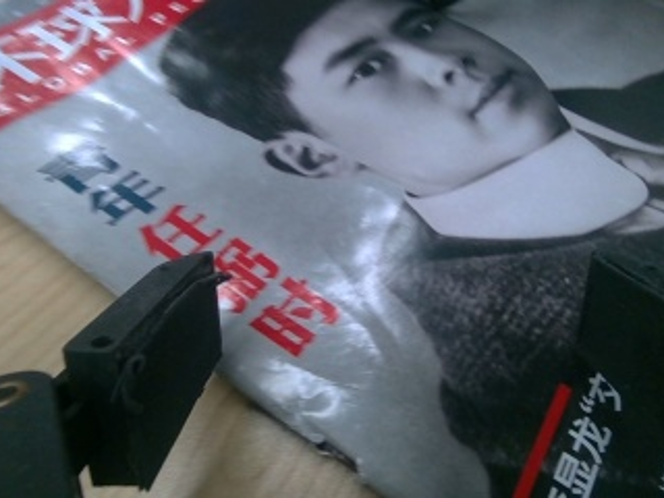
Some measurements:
Estimate how far from the lens the spot at column 345, row 279 is. Answer in inches. A rough figure will do. Just the number.
Answer: 5
Depth to the spot at column 484, row 206, please. Answer in inches. A rough figure will do. Just the number.
Answer: 5
Between the spot at column 403, row 303 and the spot at column 644, row 432, how far is it? Answer in inches. A rough figure will do. Just the number.
Answer: 2
From this vantage point, how far off is the spot at column 403, row 277? Answer in inches. A rough figure will do. Just the number.
Answer: 5
Is the spot at column 644, row 432 nearer the camera than the spot at column 98, row 92 is? Return a boolean.
Answer: true
distance camera the spot at column 403, row 303
Answer in inches. A rough figure will do. Just the number.
Answer: 4
distance camera the spot at column 258, row 30
Answer in inches. A rough figure will do. Just the number.
Answer: 7
